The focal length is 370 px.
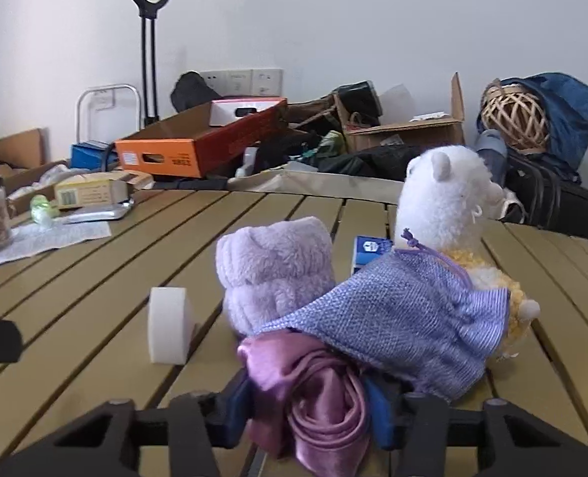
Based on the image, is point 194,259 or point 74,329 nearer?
point 74,329

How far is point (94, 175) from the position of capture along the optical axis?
0.56 m

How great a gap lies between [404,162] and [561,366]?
1.439 ft

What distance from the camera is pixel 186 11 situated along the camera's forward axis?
101.7 centimetres

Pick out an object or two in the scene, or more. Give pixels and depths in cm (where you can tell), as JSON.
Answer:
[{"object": "fluffy lilac rolled towel", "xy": [275, 274], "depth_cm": 18.8}, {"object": "white plush alpaca", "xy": [448, 200], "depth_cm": 19.9}, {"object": "small blue box", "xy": [370, 249]}, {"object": "slatted tabletop", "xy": [98, 309], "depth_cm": 25.3}, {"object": "bunched purple satin cloth", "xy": [313, 409], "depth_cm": 11.7}, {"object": "white foam block", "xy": [168, 324], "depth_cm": 19.8}]

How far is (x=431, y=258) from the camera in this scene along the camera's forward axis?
17.8 cm

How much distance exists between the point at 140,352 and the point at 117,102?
1.23m

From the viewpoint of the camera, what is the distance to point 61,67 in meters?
1.14

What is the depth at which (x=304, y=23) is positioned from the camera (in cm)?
98.0

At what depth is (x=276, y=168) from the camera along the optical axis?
64.7 centimetres

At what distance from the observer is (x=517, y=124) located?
805mm

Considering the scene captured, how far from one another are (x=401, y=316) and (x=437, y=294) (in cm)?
2.5

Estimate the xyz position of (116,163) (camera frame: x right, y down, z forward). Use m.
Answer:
(-0.391, -0.177, 0.746)

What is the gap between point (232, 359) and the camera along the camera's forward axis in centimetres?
20.4

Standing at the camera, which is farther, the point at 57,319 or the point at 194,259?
the point at 194,259

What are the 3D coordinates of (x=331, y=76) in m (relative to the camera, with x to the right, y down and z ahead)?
(0.105, -0.483, 1.021)

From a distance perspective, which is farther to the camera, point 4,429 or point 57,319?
point 57,319

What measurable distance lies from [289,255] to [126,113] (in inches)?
48.21
